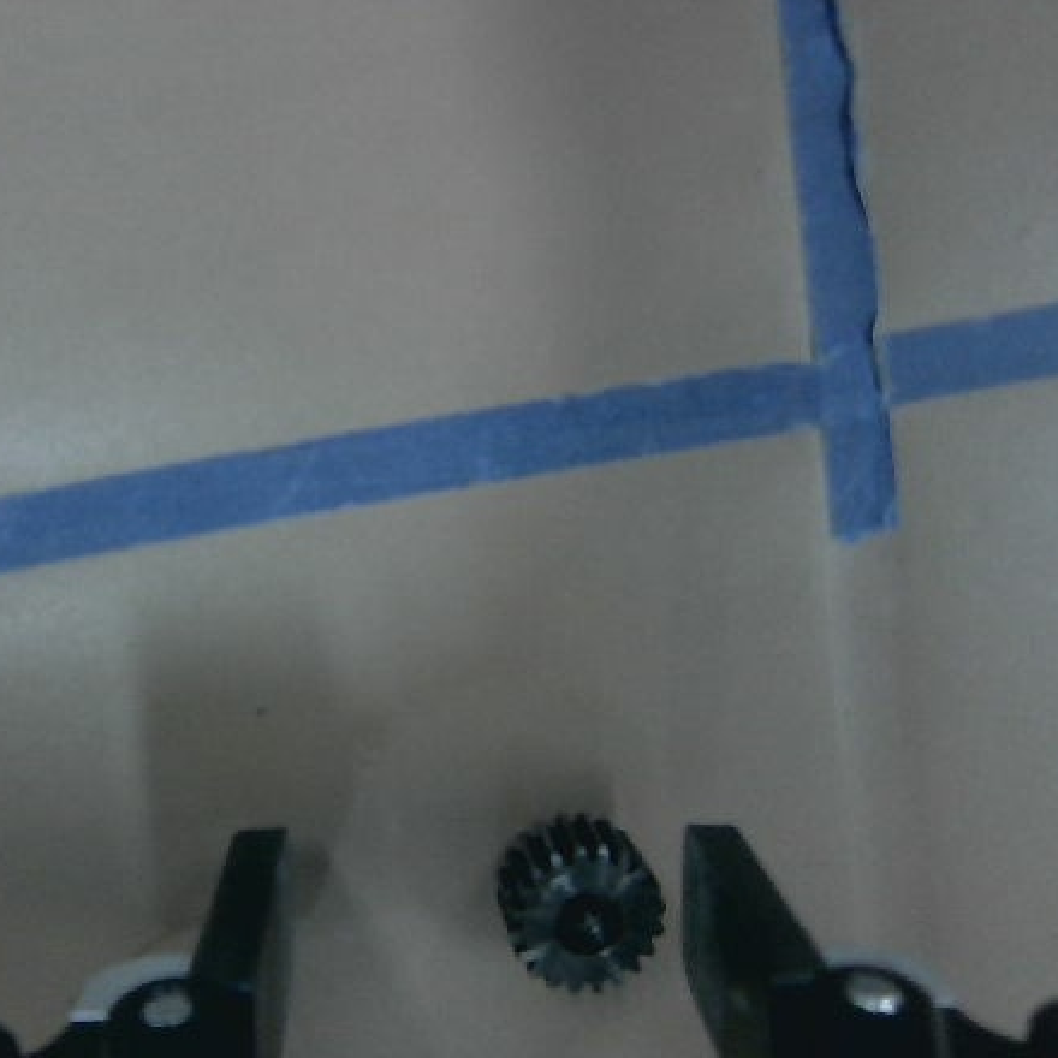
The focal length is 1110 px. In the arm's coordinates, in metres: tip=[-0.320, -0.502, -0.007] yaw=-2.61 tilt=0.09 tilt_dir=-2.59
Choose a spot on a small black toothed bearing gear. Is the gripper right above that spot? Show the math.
Small black toothed bearing gear: at (583, 905)
Going straight down, the gripper lands at: (485, 885)
Offset right in the picture ≈ 0.012 m
Offset up in the picture ≈ 0.001 m
Picture right, in the arm's axes = (cos(yaw), sin(yaw)) = (cos(-2.61), sin(-2.61)) = (-0.862, -0.507)
Picture up, in the arm's axes = (-sin(yaw), cos(yaw)) = (0.507, -0.862)
Move = offset right · picture right + offset up · picture up = 0.012 · (-0.862, -0.507) + 0.001 · (0.507, -0.862) = (-0.010, -0.007) m
Goal = tip + move = (-0.320, -0.502) + (-0.010, -0.007) = (-0.330, -0.509) m
Length of the move = √((-0.010)² + (-0.007)²) = 0.012 m
Lined up (within 0.02 m)? 0.012 < 0.02, so yes
